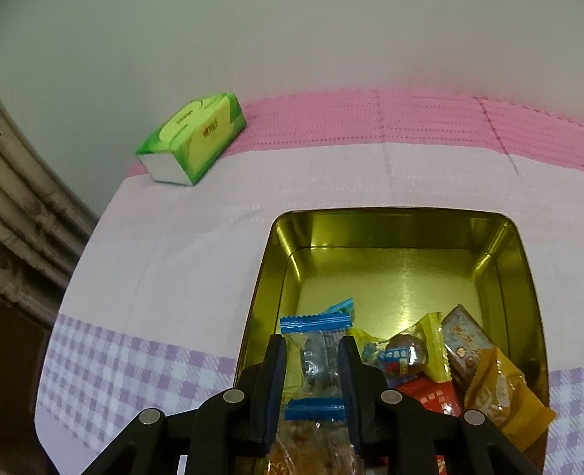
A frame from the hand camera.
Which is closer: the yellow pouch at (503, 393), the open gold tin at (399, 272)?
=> yellow pouch
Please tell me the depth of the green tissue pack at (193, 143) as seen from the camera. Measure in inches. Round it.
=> 12
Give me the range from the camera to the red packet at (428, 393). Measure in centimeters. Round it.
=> 12
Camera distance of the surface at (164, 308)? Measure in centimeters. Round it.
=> 23
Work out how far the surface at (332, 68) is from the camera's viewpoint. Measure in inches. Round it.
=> 14
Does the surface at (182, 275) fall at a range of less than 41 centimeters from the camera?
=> Yep
